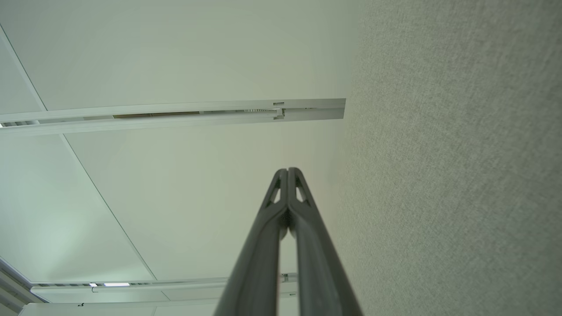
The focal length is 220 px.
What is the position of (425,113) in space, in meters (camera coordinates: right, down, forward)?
(0.125, -0.038, 0.185)

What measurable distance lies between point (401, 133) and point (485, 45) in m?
0.102

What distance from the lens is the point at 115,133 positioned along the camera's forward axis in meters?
0.765

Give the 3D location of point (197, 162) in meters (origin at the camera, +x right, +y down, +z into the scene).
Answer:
(-0.324, 0.019, 0.839)

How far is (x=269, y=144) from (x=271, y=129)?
61 mm

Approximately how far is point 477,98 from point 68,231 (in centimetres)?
153.1

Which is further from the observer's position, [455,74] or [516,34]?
[455,74]

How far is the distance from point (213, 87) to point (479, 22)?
661 mm

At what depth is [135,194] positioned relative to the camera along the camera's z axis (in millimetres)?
917

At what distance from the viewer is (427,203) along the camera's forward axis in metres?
0.186

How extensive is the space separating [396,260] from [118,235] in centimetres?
126.4

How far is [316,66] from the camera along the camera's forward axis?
2.128 feet

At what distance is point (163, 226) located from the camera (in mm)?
1028

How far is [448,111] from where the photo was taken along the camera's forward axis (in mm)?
160

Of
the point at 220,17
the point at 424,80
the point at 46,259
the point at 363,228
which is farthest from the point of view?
the point at 46,259

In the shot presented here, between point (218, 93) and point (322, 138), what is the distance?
0.390m

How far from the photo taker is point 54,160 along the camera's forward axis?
0.810m

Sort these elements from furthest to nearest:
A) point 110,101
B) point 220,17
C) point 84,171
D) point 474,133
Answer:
1. point 84,171
2. point 110,101
3. point 220,17
4. point 474,133

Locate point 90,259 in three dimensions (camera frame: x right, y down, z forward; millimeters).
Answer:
(-1054, 563, 1151)

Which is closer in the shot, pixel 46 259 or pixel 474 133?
pixel 474 133

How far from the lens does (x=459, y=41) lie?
0.488 ft

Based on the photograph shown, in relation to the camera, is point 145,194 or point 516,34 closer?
point 516,34

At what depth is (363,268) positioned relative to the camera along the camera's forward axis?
0.323m
